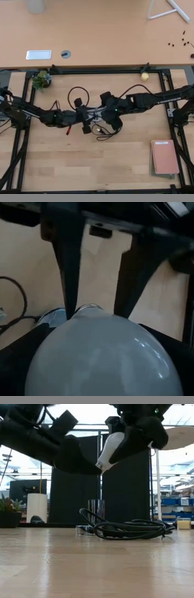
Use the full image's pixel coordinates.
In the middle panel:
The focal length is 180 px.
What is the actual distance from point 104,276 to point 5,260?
18.7 centimetres

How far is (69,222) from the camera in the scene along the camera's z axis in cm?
11.8

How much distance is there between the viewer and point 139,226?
15.0cm

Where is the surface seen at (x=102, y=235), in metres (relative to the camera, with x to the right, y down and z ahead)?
(0.005, -0.066, 0.185)

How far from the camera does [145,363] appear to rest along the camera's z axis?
6.8 centimetres

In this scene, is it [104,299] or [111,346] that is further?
[104,299]

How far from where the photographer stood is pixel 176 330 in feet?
1.493

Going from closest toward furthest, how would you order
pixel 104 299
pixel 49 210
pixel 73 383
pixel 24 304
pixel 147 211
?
pixel 73 383
pixel 49 210
pixel 147 211
pixel 24 304
pixel 104 299

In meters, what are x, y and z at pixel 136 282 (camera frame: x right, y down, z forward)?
(0.031, -0.013, 0.149)

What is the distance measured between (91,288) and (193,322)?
314 mm

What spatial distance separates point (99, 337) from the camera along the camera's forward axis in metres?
0.070

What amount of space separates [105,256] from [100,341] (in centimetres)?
32.2

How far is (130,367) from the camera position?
65 millimetres

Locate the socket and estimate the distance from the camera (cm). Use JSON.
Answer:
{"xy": [52, 316], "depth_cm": 27.1}

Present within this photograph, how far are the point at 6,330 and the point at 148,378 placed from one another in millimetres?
216

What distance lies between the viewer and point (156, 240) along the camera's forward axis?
5.54 inches

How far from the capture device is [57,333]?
7.5 centimetres

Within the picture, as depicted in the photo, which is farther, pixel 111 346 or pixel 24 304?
pixel 24 304
